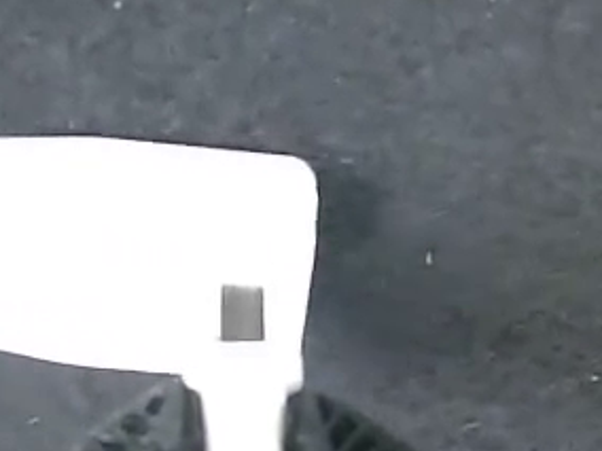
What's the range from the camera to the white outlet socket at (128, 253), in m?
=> Around 0.136 metres.
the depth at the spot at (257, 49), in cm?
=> Around 13.1 centimetres.
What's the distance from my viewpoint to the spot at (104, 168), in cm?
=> Around 13.7 centimetres.
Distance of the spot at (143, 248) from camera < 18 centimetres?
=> Yes.
